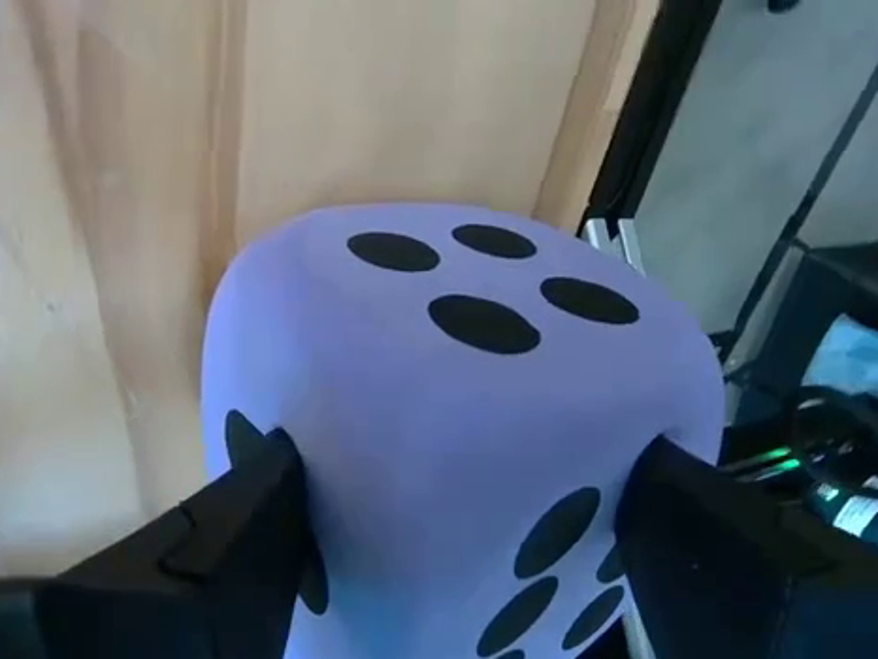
Input: What lateral offset separates the purple die located at x=460, y=443 from the gripper's fingertips?
Output: 3 millimeters to the left
Input: Up or down, going by the wrist camera, to point the end effector at the purple die located at x=460, y=443?
(1) down
(2) up
Output: (2)
